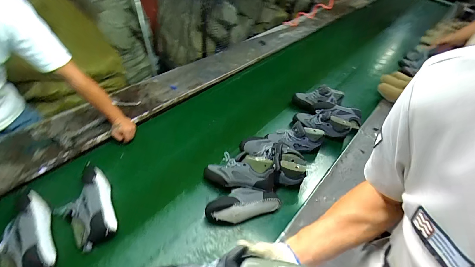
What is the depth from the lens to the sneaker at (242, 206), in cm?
84.6
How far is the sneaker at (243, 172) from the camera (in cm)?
88.4
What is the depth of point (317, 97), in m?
1.21
